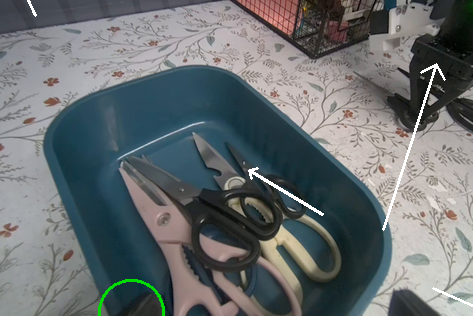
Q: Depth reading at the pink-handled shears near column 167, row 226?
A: 191 mm
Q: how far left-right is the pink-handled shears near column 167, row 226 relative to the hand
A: 83 mm left
